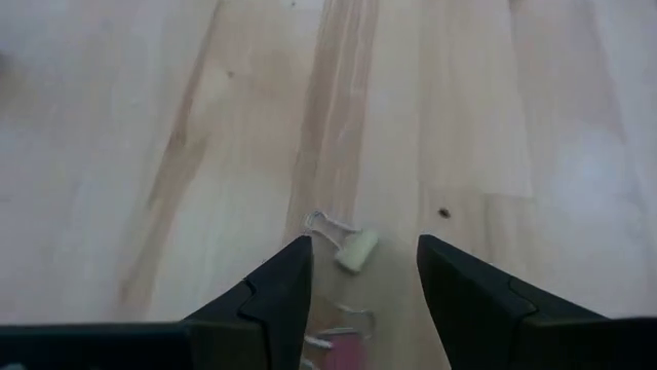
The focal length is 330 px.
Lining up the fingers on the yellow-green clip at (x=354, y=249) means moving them 0.2 centimeters left and 0.6 centimeters down.
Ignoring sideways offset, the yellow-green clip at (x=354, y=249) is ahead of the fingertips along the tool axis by 0.8 centimeters.
